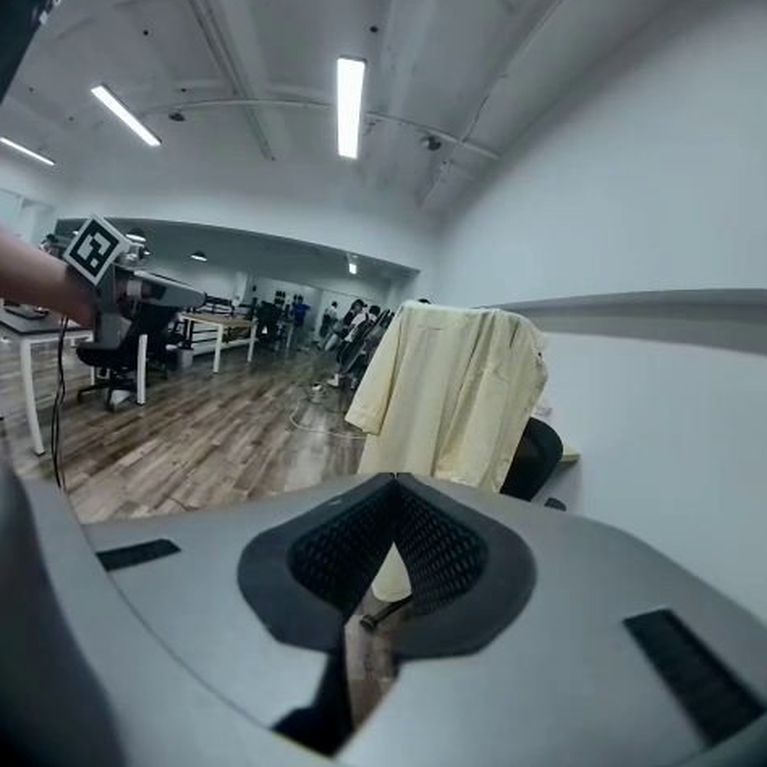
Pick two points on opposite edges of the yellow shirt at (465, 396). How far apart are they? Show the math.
Actual size ≈ 35.6 cm
Opposite edges: (363, 380), (533, 407)
Apparent size = sqrt((533 - 363)^2 + (407 - 380)^2) = 172 px
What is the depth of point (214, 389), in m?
2.625
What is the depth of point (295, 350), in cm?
539.7
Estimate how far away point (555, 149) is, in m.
1.182
